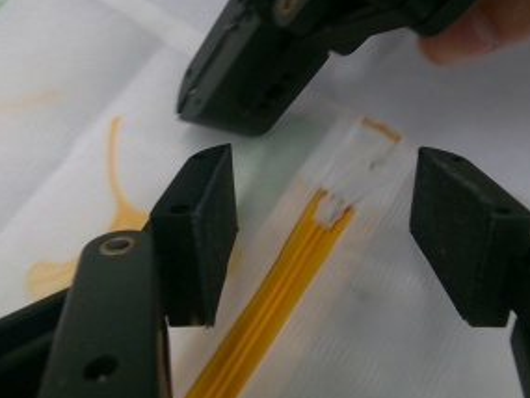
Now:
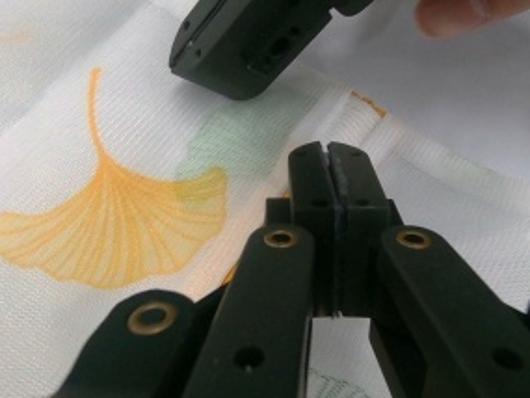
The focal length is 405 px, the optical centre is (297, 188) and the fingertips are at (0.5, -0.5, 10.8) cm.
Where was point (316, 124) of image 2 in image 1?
[326, 156]
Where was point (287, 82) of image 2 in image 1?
[301, 112]
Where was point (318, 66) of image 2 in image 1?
[331, 94]
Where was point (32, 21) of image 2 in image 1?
[60, 77]
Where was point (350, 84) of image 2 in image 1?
[362, 112]
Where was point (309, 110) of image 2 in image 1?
[320, 142]
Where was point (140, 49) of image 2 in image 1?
[156, 92]
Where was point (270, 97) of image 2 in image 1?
[282, 131]
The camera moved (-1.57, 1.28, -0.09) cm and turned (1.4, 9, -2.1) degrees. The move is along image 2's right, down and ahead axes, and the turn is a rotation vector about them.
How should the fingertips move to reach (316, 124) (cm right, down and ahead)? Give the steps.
Match in image 1: (326, 156)
Lens distortion: small
Corrected for the turn = (326, 156) rotated by (-1.4, -9, 2.1) degrees = (263, 166)
Shift in x = 263 - 316 = -53 px
Pixels from centre = 263 - 297 = -34 px
Depth = (focal length × move right - pixels from centre × move ahead) / shift = (405 × (-1.57) - (-34) × (-0.09)) / (-53) = (-635.85 - 3.06) / (-53) = -638.91 / (-53) = 12.1 cm
Right of the camera = (x - centre x) × depth / focal length = (316 - 297) × 12.1 / 405 = 0.6 cm
Down from the camera = (y - centre y) × depth / focal length = (124 - 188) × 12.1 / 405 = -1.9 cm
From the fingertips = (right, down, depth) - fingertips = (0.6, -1.9, 12.1) - (0.5, -0.5, 10.8) = (0.1, -1.4, 1.3) cm
Between the fingers? no
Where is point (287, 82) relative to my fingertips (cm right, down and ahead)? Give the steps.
Match in image 1: (301, 112)
Lens distortion: small
Corrected for the turn = (301, 112) rotated by (-1.4, -9, 2.1) degrees = (240, 121)
Shift in x = 240 - 287 = -47 px
Pixels from centre = 240 - 297 = -57 px
Depth = (focal length × move right - pixels from centre × move ahead) / shift = (405 × (-1.57) - (-57) × (-0.09)) / (-47) = (-635.85 - 5.13) / (-47) = -640.98 / (-47) = 13.6 cm
Right of the camera = (x - centre x) × depth / focal length = (287 - 297) × 13.6 / 405 = -0.3 cm
Down from the camera = (y - centre y) × depth / focal length = (82 - 188) × 13.6 / 405 = -3.6 cm
From the fingertips = (right, down, depth) - fingertips = (-0.3, -3.6, 13.6) - (0.5, -0.5, 10.8) = (-0.8, -3.1, 2.8) cm
Between the fingers? no
